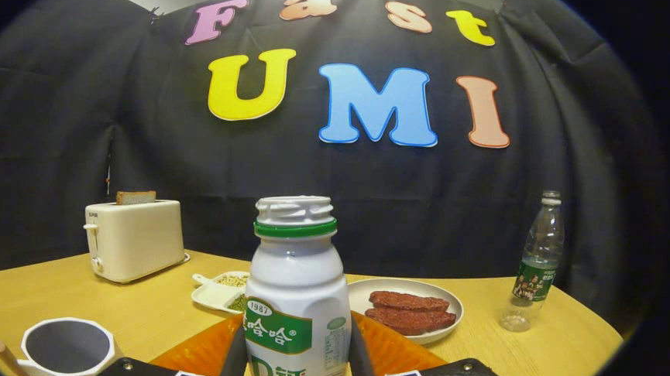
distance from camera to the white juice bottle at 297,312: 8.8cm
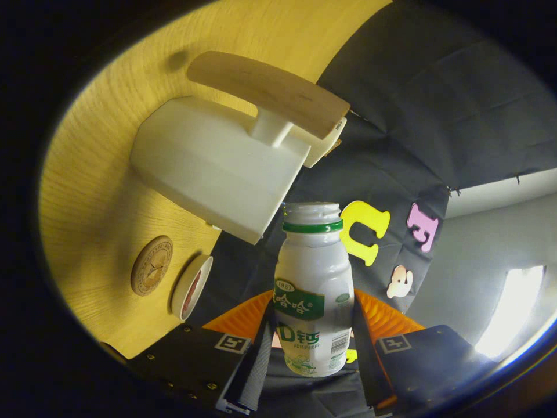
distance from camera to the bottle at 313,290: 9.4cm
